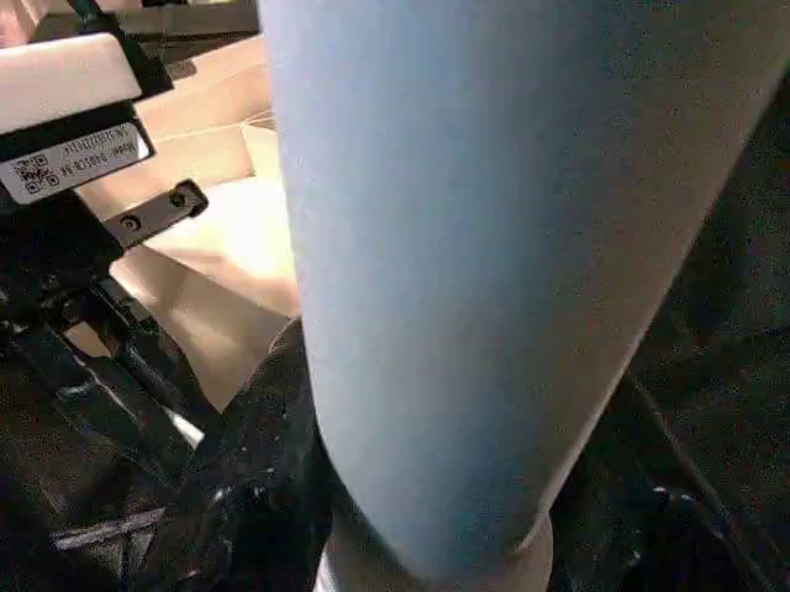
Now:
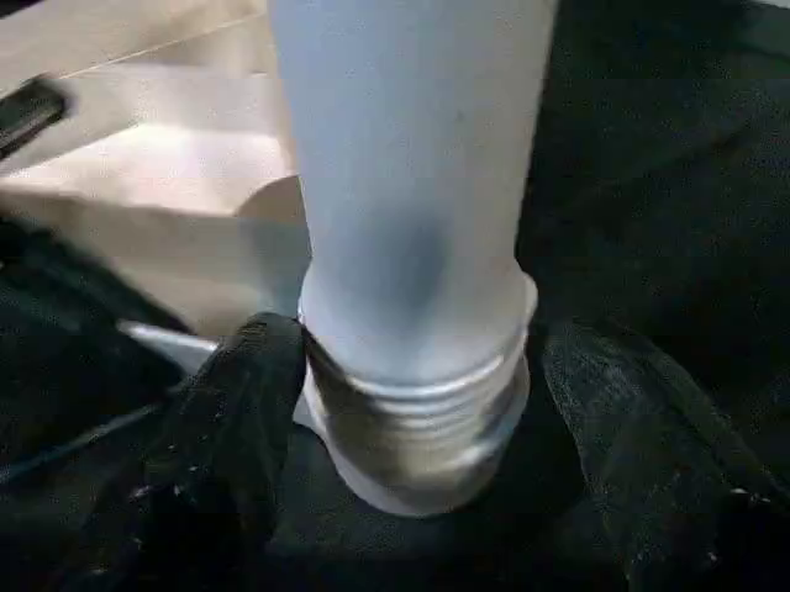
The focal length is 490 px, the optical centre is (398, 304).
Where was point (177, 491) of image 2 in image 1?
on the gripper
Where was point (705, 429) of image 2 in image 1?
on the gripper
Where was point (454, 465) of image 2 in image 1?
out of view
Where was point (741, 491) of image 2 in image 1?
on the gripper
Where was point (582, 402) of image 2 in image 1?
on the gripper
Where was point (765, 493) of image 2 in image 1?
on the gripper
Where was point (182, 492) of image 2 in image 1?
on the gripper
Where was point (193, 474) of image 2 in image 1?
on the gripper
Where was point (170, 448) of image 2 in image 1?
on the gripper
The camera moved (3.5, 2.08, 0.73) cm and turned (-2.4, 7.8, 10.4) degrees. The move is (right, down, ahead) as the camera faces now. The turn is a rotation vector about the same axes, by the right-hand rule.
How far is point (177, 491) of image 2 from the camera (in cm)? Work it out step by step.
In image 1: it moves with the camera, so can't triangulate
Depth by eye ≈ 5.5 cm
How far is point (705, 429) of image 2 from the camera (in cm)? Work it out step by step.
In image 1: it moves with the camera, so can't triangulate
Depth by eye ≈ 6.5 cm
